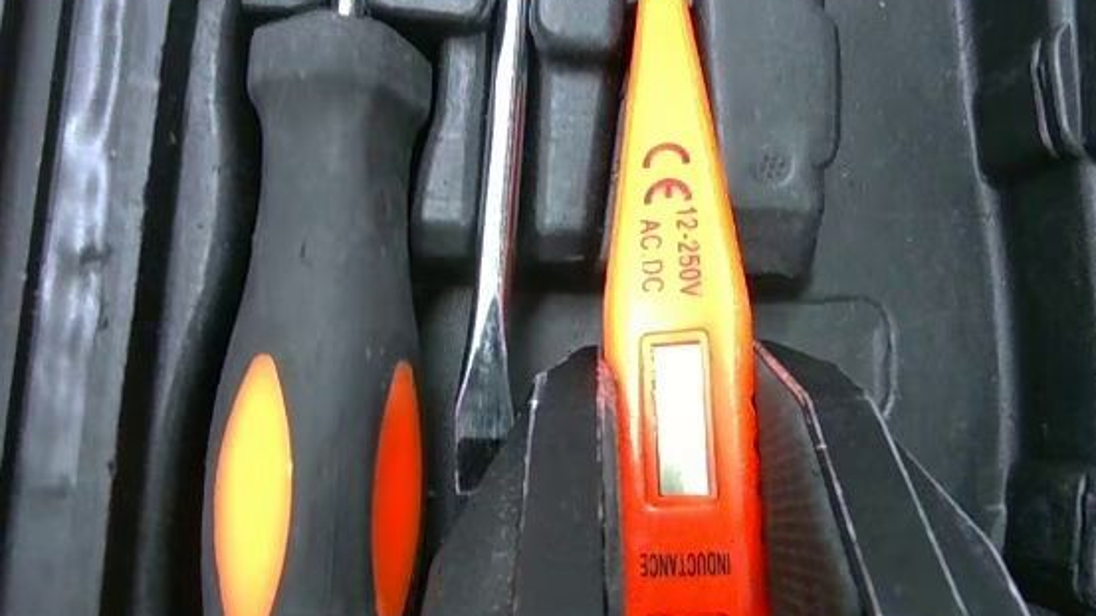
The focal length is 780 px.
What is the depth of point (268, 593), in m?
0.078
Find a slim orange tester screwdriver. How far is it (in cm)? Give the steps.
Position in the image: (672, 224)
Endpoints: (602, 339), (754, 329)
Span in the image = sqrt((754 - 602)^2 + (339 - 329)^2) = 152 px
Physical span ≈ 1.8 cm
Depth = focal length * physical span / span in the image = 780 * 1.8 / 152 = 9.2 cm
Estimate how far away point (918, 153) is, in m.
0.124
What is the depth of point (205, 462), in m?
0.086
